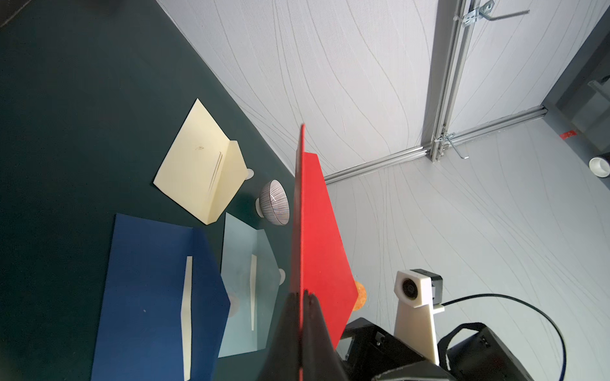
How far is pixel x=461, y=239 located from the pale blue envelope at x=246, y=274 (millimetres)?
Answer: 696 millimeters
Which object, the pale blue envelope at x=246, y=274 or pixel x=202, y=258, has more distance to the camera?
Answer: The pale blue envelope at x=246, y=274
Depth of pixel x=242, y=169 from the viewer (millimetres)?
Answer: 447 millimeters
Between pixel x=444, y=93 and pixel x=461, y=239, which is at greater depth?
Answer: Pixel x=461, y=239
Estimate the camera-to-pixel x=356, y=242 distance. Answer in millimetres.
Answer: 849 millimeters
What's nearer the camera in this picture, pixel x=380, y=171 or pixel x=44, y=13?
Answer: Pixel x=44, y=13
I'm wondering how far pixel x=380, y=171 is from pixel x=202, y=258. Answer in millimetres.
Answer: 801 millimeters
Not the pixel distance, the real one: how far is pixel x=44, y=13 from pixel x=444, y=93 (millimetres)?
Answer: 795 millimeters
